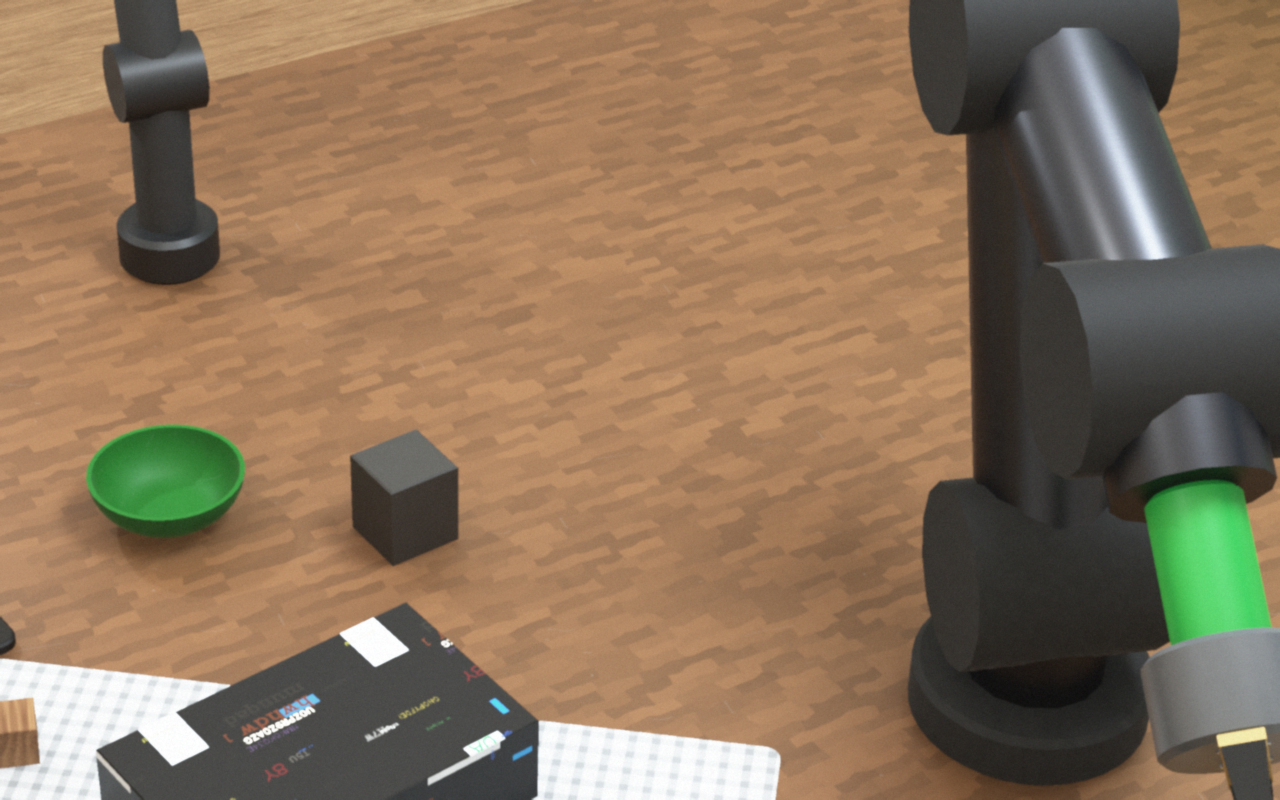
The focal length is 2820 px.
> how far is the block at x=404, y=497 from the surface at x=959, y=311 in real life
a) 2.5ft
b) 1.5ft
b
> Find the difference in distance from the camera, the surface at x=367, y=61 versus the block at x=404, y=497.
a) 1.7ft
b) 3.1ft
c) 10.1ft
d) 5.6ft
a
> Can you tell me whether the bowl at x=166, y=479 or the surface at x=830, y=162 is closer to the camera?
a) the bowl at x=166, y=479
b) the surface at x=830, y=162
a
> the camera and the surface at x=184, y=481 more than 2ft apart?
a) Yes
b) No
a
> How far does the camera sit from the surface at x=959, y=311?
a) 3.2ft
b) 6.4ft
b
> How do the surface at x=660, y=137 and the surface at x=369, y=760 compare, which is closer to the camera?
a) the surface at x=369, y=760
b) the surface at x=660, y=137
a
